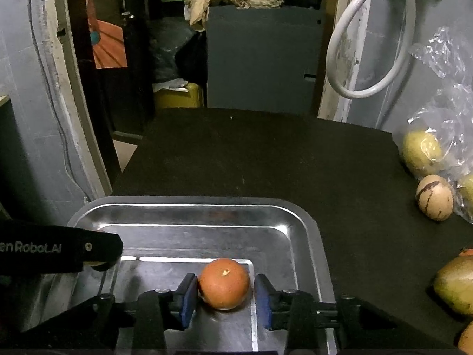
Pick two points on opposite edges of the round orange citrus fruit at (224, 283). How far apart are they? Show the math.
Actual size ≈ 3.3 cm
Endpoints: (222, 258), (227, 310)
Apparent size = √((227 − 222)² + (310 − 258)²) = 52 px
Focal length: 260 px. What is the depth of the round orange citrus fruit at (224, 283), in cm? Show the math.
Depth = focal length × actual size / apparent size = 260 × 3.3 / 52 = 16.5 cm
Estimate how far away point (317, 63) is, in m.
0.842
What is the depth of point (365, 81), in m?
0.513
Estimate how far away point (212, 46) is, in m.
0.818
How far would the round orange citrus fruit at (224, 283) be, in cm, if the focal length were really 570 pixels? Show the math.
Depth = focal length × actual size / apparent size = 570 × 3.3 / 52 = 36.2 cm
